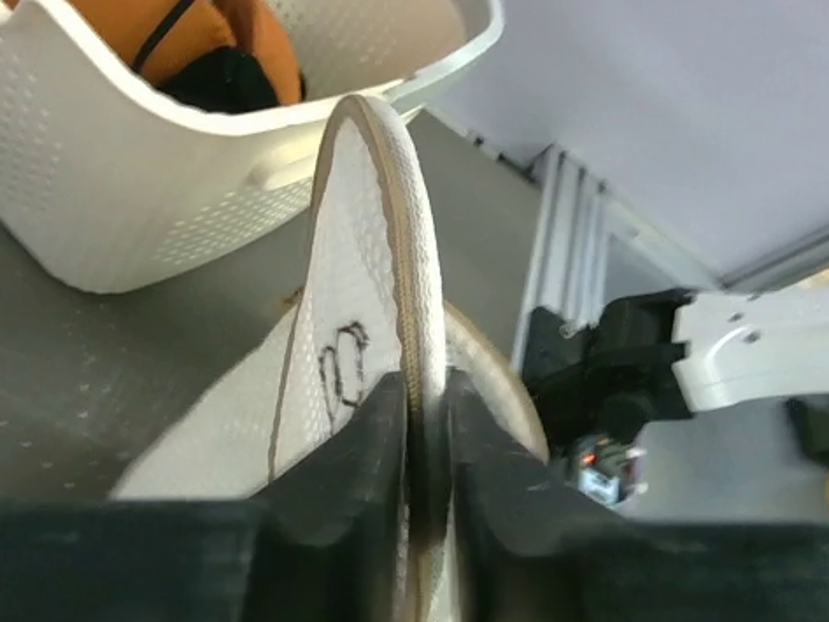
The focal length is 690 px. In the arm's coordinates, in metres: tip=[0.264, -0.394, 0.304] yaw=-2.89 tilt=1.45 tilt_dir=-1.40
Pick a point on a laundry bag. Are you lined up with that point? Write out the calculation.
Laundry bag: pixel (368, 316)
Going straight down, the gripper lands at: (139, 579)
Gap right in the image ≈ -0.013 m (as if seen from straight overhead; perspective puts the point's pixel right of the landing spot)
Gap up in the image ≈ 0.015 m
Image right, in the arm's axes = (cos(yaw), sin(yaw)) = (cos(-2.89), sin(-2.89)) = (-0.969, -0.249)
Image up, in the arm's axes = (-sin(yaw), cos(yaw)) = (0.249, -0.969)
Move = gap right · image right + gap up · image up = -0.013 · (-0.969, -0.249) + 0.015 · (0.249, -0.969) = (0.016, -0.011) m
Target = tip + move = (0.264, -0.394) + (0.016, -0.011) = (0.280, -0.405) m
Distance to move = √(0.016² + (-0.011)²) = 0.019 m
Lined up (within 0.02 m)? 0.019 < 0.02, so yes
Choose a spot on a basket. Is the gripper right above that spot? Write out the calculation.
Basket: pixel (127, 188)
Going straight down, the gripper lands at: (139, 579)
Gap right in the image ≈ -0.063 m
Gap up in the image ≈ 0.135 m
Image right, in the arm's axes = (cos(yaw), sin(yaw)) = (cos(-2.89), sin(-2.89)) = (-0.969, -0.249)
Image up, in the arm's axes = (-sin(yaw), cos(yaw)) = (0.249, -0.969)
Move = gap right · image right + gap up · image up = -0.063 · (-0.969, -0.249) + 0.135 · (0.249, -0.969) = (0.095, -0.115) m
Target = tip + move = (0.264, -0.394) + (0.095, -0.115) = (0.359, -0.509) m
Distance to move = √(0.095² + (-0.115)²) = 0.149 m
Lined up (within 0.02 m)? 0.149 ≥ 0.02, so no
